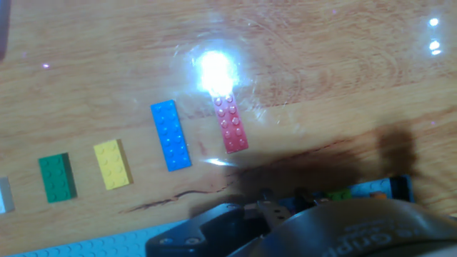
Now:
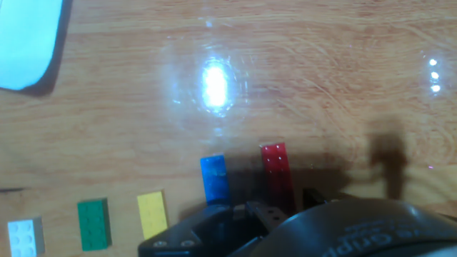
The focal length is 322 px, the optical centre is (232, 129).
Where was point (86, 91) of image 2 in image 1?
[36, 53]
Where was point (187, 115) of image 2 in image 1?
[135, 66]
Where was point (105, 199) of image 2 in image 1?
[66, 154]
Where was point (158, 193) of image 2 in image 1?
[114, 141]
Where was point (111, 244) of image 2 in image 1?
[76, 196]
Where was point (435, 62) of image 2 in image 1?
out of view
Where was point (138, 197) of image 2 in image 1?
[95, 147]
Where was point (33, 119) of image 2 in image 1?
out of view
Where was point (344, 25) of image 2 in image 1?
out of view
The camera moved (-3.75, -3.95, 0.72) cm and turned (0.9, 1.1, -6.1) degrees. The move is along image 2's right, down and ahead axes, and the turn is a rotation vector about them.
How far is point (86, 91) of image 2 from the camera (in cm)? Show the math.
Match in image 1: (36, 53)
Lens distortion: small
Corrected for the turn = (36, 53) rotated by (-0.9, -1.1, 6.1) degrees = (37, 37)
Shift in y = 37 - 91 = -54 px
Pixels from centre = 37 - 129 = -92 px
Depth = (focal length * move down - pixels from centre * move ahead) / shift = (322 * (-3.95) - (-92) * 0.72) / (-54) = (-1271.9 - (-66.24)) / (-54) = -1205.66 / (-54) = 22.3 cm
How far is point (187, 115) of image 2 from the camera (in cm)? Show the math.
Match in image 1: (135, 66)
Lens distortion: small
Corrected for the turn = (135, 66) rotated by (-0.9, -1.1, 6.1) degrees = (136, 61)
Shift in y = 61 - 115 = -54 px
Pixels from centre = 61 - 129 = -68 px
Depth = (focal length * move down - pixels from centre * move ahead) / shift = (322 * (-3.95) - (-68) * 0.72) / (-54) = (-1271.9 - (-48.96)) / (-54) = -1222.94 / (-54) = 22.6 cm
